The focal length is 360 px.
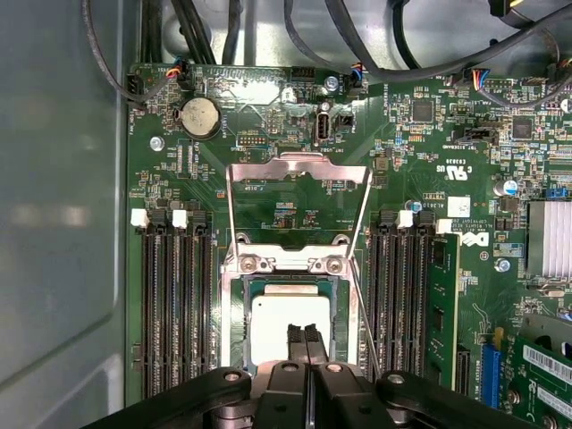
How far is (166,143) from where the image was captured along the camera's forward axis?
0.645ft

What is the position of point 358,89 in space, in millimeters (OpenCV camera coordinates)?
(40, -71, 190)

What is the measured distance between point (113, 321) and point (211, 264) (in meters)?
0.059

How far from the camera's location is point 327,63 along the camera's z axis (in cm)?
16.0

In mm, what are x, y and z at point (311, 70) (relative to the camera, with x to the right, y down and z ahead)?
(15, -83, 194)

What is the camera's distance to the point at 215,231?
199 millimetres

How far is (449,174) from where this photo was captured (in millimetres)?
203

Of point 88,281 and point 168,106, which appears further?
point 168,106

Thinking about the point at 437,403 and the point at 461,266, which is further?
the point at 461,266

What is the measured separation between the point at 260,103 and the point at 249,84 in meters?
0.012

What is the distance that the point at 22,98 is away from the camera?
4.65 inches

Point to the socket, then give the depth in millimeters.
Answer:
[243,335], 199 millimeters

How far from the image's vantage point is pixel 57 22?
0.136 m

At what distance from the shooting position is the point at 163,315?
19.6 cm

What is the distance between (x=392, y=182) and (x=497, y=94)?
0.080 meters

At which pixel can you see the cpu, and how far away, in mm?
(273,326), 193 mm

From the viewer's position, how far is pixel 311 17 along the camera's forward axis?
21.2cm

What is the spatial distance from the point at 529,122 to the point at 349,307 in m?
0.149

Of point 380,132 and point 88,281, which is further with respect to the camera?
point 380,132

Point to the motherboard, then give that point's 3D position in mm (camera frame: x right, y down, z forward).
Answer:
(420, 144), at (78, -44, 202)
